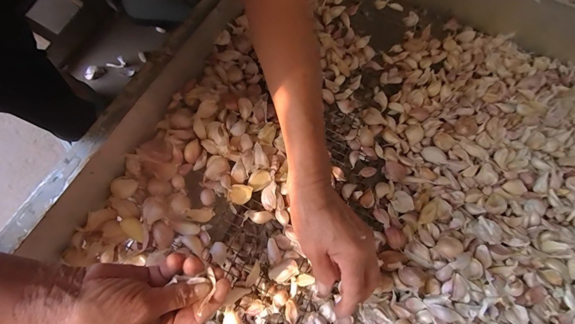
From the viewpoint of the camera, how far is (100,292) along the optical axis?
232 millimetres

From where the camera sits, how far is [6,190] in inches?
16.22

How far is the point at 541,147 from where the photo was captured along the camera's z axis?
417 mm

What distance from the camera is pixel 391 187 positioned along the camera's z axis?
399 millimetres

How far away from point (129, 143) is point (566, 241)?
1.840 ft

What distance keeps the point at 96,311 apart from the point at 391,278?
0.315 metres

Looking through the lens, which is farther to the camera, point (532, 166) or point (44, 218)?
point (532, 166)

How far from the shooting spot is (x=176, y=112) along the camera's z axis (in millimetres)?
377

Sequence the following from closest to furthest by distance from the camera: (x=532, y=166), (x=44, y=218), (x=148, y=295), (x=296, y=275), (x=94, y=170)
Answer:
1. (x=148, y=295)
2. (x=44, y=218)
3. (x=94, y=170)
4. (x=296, y=275)
5. (x=532, y=166)

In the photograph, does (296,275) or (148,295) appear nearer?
(148,295)

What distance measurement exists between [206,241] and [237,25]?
1.067 feet

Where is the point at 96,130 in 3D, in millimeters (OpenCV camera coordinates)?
(-206, -34, 307)

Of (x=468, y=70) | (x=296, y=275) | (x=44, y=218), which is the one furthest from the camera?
(x=468, y=70)

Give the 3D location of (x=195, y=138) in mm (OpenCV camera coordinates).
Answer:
(-122, -31, 377)

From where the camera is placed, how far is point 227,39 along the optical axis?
43.2 centimetres

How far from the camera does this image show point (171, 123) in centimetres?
37.1

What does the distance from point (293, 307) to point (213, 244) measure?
121 mm

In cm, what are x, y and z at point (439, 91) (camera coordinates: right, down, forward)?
(24.2, -11.2, 45.4)

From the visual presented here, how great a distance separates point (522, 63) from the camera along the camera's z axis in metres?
0.465

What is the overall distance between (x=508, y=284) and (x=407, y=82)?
306mm

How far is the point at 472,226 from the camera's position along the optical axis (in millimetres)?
371

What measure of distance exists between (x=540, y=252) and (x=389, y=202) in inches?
7.42

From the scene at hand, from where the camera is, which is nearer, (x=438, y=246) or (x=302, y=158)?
(x=302, y=158)
